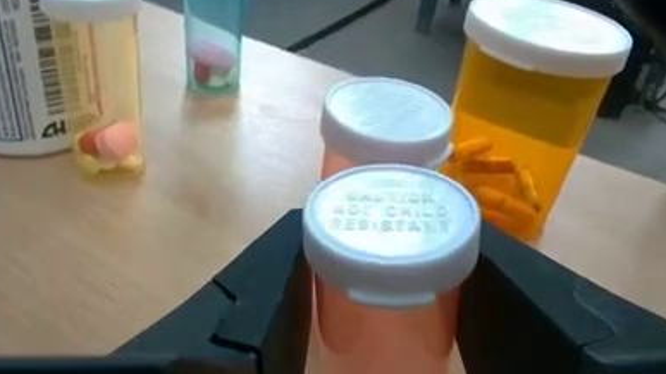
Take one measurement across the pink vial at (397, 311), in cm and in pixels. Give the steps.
True size: about 2.2 cm
Edges: (317, 311), (456, 311)
Size in pixels = 456 - 317 = 139 px
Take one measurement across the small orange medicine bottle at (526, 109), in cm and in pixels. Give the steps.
True size: about 3.8 cm
Edges: (459, 77), (584, 138)
Size in pixels = sqrt((584 - 459)^2 + (138 - 77)^2) = 139 px
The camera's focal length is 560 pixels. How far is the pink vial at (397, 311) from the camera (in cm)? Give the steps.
Depth = focal length * true size / size in pixels = 560 * 2.2 / 139 = 8.9 cm
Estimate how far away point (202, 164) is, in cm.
18.8
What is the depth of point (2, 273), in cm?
14.0
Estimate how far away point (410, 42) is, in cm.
263.3
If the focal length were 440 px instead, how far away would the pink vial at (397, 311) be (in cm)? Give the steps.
Depth = focal length * true size / size in pixels = 440 * 2.2 / 139 = 7.0 cm
